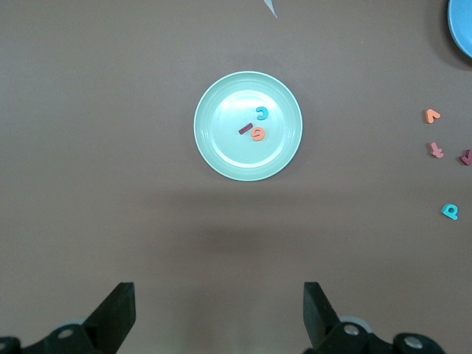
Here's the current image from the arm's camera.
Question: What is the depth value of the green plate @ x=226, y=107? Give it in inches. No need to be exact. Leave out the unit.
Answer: 21

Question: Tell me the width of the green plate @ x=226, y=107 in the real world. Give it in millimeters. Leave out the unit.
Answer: 196

